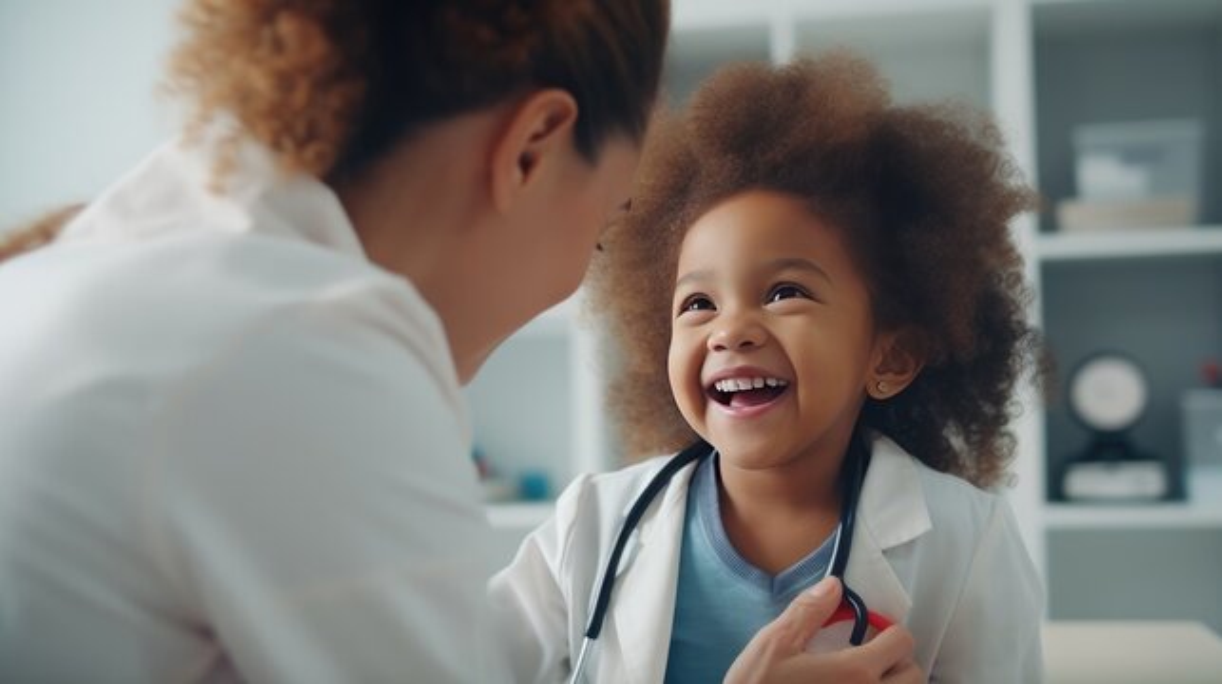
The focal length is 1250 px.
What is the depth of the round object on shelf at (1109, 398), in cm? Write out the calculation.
Endpoints: (1069, 392), (1149, 392)
True size ≈ 14.0 cm
Size in pixels = 1149 − 1069 = 80 px
Depth = focal length × true size / size in pixels = 1250 × 14.0 / 80 = 218.8 cm
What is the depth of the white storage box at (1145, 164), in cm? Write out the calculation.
Endpoints: (1074, 161), (1202, 157)
True size ≈ 21.7 cm
Size in pixels = √((1202 − 1074)² + (161 − 157)²) = 128 px
Depth = focal length × true size / size in pixels = 1250 × 21.7 / 128 = 211.9 cm
